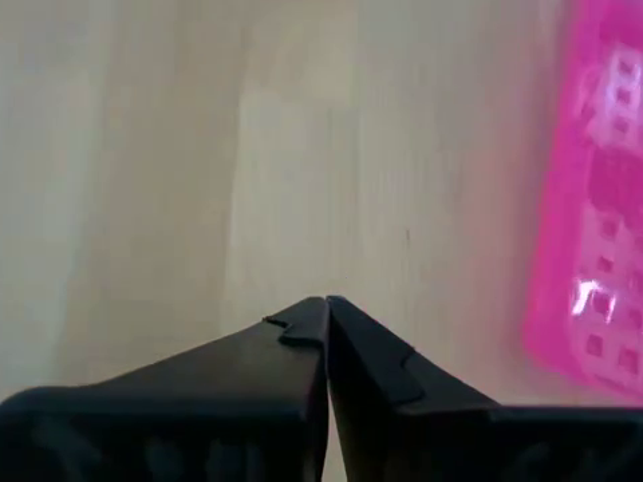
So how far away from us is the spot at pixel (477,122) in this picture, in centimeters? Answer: 19.5 cm
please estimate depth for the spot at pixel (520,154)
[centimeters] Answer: 19.4 cm
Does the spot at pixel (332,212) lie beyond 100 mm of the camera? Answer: yes
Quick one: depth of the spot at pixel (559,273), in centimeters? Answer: 17.8 cm
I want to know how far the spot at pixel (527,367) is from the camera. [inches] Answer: 6.4 in
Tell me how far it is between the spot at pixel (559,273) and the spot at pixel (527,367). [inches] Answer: 1.6 in
